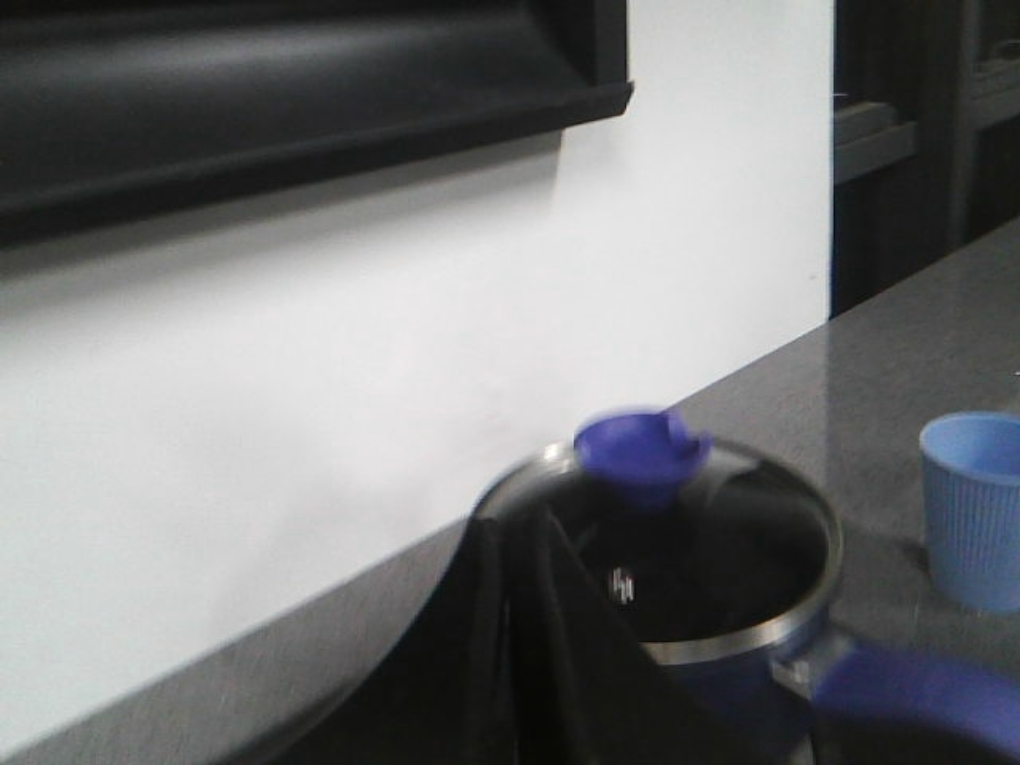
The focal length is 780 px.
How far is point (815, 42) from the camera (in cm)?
78.8
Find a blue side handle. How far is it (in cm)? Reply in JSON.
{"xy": [877, 684], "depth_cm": 28.1}
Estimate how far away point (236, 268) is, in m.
0.469
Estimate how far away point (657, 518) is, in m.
0.354
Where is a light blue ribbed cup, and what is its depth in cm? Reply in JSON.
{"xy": [968, 447], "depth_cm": 50.5}
